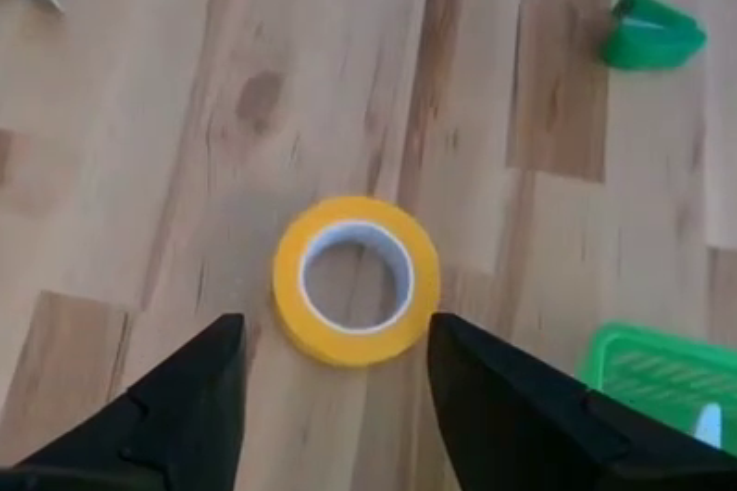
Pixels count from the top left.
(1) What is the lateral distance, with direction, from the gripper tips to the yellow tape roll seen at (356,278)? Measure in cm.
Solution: 1.6 cm to the right
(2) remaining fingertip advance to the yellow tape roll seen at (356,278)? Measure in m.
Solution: 0.126 m
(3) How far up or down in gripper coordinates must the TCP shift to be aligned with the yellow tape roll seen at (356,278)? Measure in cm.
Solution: 4.7 cm down
